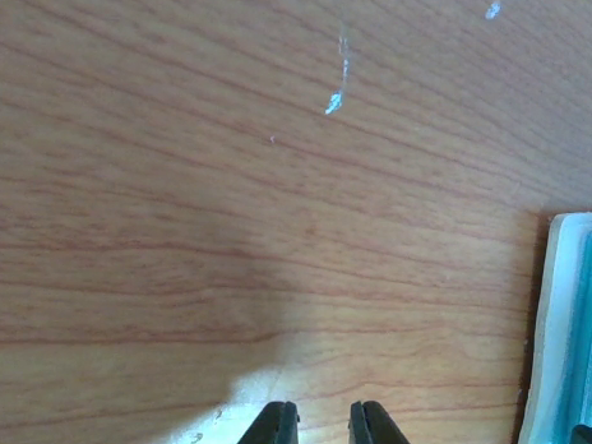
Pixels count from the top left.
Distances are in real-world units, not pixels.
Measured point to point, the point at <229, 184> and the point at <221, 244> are 0.012 metres apart.
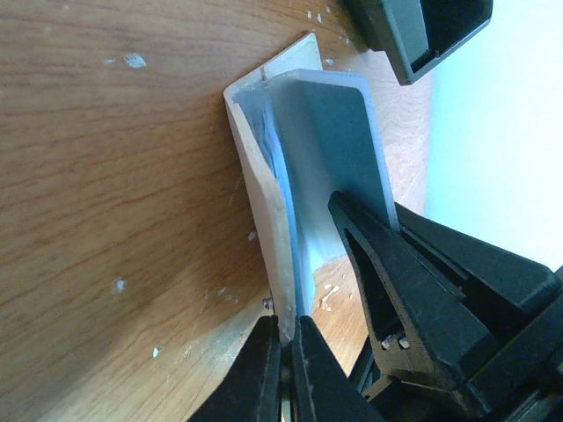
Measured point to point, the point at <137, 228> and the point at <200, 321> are 0.045 metres apart.
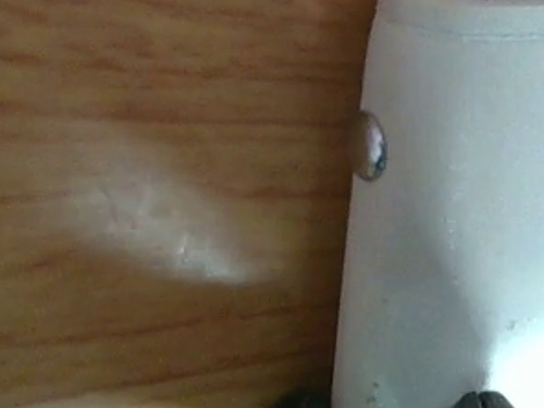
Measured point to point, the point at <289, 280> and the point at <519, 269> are 0.026 metres apart.
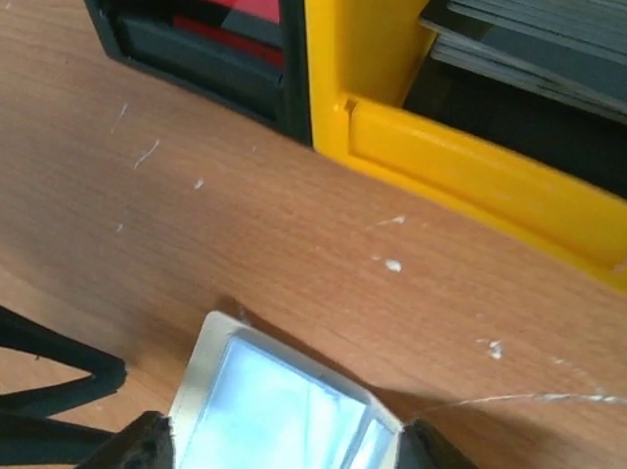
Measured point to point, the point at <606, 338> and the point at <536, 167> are 0.073 metres apart.
